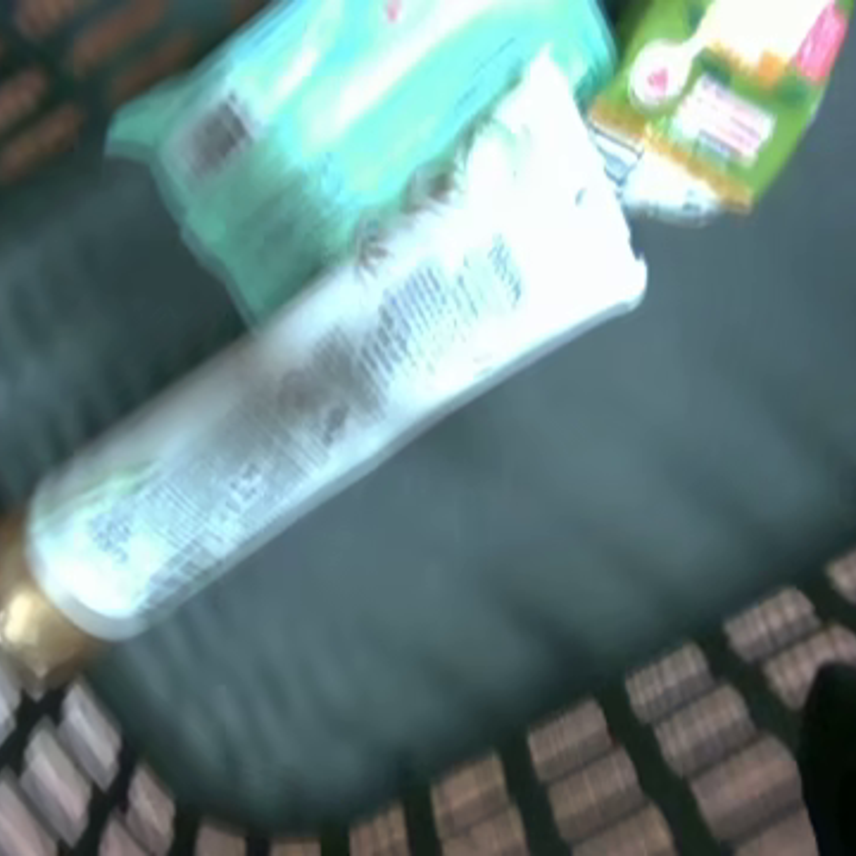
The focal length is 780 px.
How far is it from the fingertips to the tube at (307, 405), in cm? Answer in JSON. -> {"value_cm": 12.1}
